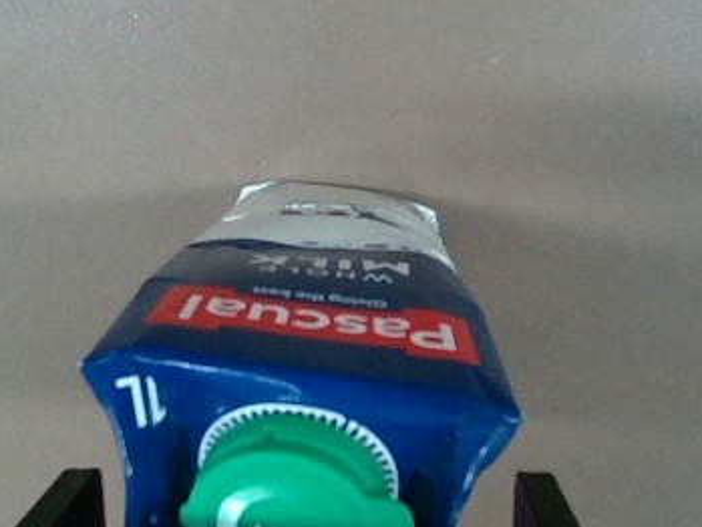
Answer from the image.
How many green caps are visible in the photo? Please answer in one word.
One

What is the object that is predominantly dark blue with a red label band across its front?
A milk carton

How close are the fingertips to the carton at pixel <304, 403>, distance-wise? Reply in plain English.
The fingertips are 6.5 centimeters from the carton at pixel <304, 403>.

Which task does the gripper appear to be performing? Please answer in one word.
Grasping

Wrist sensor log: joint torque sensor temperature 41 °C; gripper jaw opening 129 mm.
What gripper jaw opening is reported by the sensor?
129 mm

